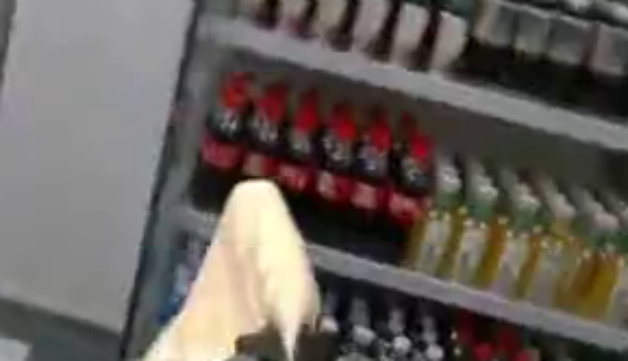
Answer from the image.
the spot at <461, 42> depth from viewpoint: 1.32 m
the spot at <548, 268> z-depth: 1.39 m
extra camera distance the spot at <7, 281> compared to the spot at <476, 229>: 0.69 m
